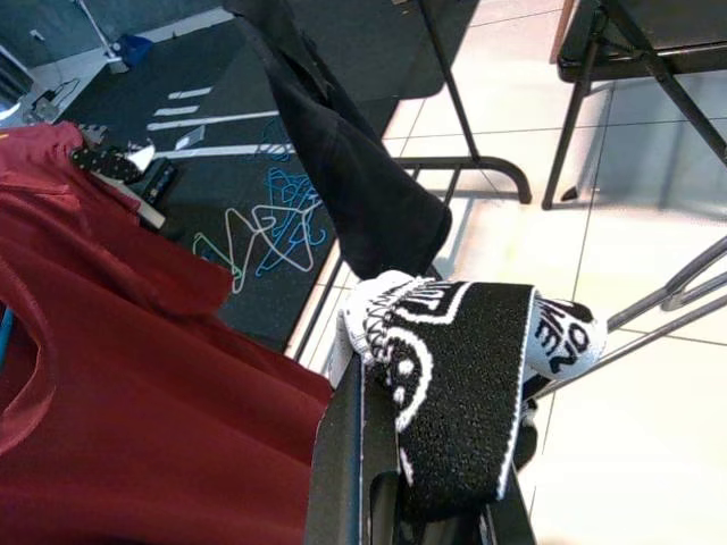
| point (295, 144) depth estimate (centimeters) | 43.4 |
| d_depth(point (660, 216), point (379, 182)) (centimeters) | 52.0 |
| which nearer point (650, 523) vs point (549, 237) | point (650, 523) |
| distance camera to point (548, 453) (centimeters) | 84.0 |
